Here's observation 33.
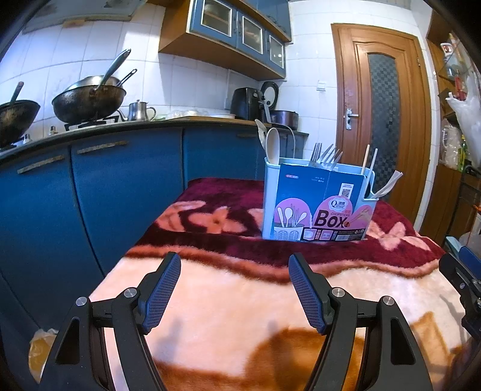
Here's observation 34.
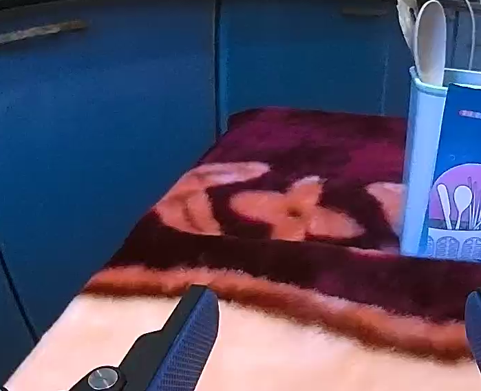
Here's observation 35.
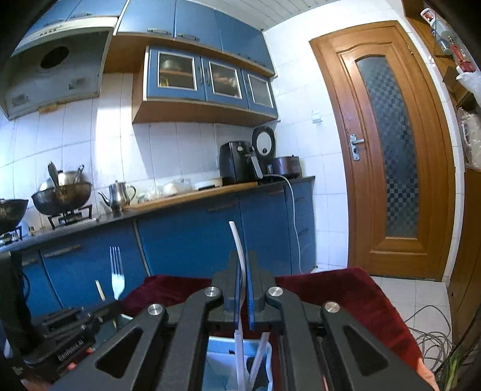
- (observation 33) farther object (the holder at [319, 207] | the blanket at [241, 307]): holder
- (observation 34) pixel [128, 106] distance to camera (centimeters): 57
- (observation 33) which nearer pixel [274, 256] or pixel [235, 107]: pixel [274, 256]
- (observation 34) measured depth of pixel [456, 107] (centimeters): 20
